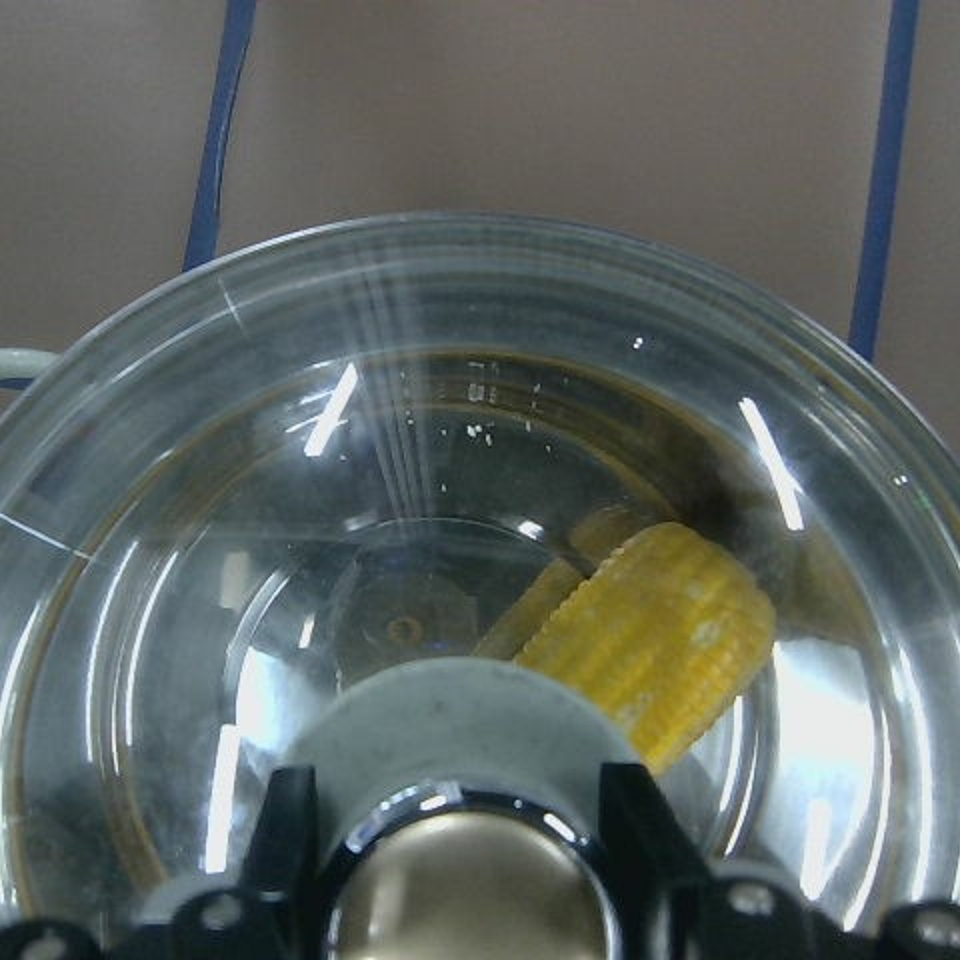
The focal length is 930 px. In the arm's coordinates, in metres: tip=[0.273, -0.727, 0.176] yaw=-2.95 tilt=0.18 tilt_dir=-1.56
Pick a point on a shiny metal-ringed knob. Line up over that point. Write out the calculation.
Shiny metal-ringed knob: pixel (465, 913)
Spot straight below the gripper: (456, 814)
Gap right in the picture: about -0.002 m
Gap up in the picture: about -0.005 m
Picture right, in the arm's axes = (cos(yaw), sin(yaw)) = (cos(-2.95), sin(-2.95)) = (-0.982, -0.190)
Picture up, in the arm's axes = (-sin(yaw), cos(yaw)) = (0.190, -0.982)
Move = gap right * picture right + gap up * picture up = -0.002 * (-0.982, -0.190) + (-0.005) * (0.190, -0.982) = (0.001, 0.005) m
New position = tip + move = (0.273, -0.727) + (0.001, 0.005) = (0.274, -0.722) m
Length of the move = sqrt(0.001^2 + 0.005^2) = 0.005 m
Lined up to begin with (within 0.02 m)? 0.005 < 0.02, so yes
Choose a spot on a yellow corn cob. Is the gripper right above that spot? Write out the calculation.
Yellow corn cob: pixel (657, 631)
Spot straight below the gripper: (456, 814)
Gap right in the picture: about 0.059 m
Gap up in the picture: about 0.023 m
Picture right, in the arm's axes = (cos(yaw), sin(yaw)) = (cos(-2.95), sin(-2.95)) = (-0.982, -0.190)
Picture up, in the arm's axes = (-sin(yaw), cos(yaw)) = (0.190, -0.982)
Move = gap right * picture right + gap up * picture up = 0.059 * (-0.982, -0.190) + 0.023 * (0.190, -0.982) = (-0.054, -0.034) m
New position = tip + move = (0.273, -0.727) + (-0.054, -0.034) = (0.219, -0.761) m
Length of the move = sqrt((-0.054)^2 + (-0.034)^2) = 0.064 m
Lined up (within 0.02 m)? 0.064 >= 0.02, so no
